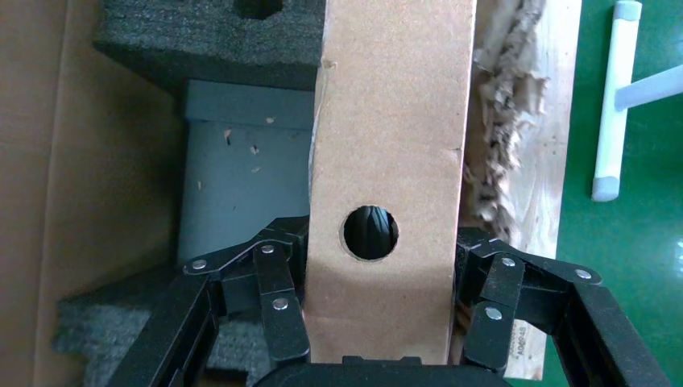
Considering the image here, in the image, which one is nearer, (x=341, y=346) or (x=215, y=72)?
(x=341, y=346)

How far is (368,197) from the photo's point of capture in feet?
0.39

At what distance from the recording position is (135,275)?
0.37 metres

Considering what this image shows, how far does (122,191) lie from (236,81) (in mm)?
155

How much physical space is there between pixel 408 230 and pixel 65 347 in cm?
32.3

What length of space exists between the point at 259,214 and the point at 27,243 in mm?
192

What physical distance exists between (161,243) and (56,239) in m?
0.13

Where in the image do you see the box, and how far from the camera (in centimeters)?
(391, 145), 11.8 centimeters

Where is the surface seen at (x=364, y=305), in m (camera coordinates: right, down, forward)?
(0.007, 0.038, 0.122)

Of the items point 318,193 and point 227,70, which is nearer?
point 318,193

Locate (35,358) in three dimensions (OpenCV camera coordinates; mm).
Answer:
(-237, 124, 268)

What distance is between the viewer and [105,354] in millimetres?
289

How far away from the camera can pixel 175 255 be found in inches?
15.64

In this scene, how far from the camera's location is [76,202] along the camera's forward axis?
0.955 ft

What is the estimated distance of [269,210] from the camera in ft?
1.26

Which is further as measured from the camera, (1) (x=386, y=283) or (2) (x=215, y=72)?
(2) (x=215, y=72)

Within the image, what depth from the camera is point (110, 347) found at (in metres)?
0.29

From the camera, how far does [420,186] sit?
0.12 metres
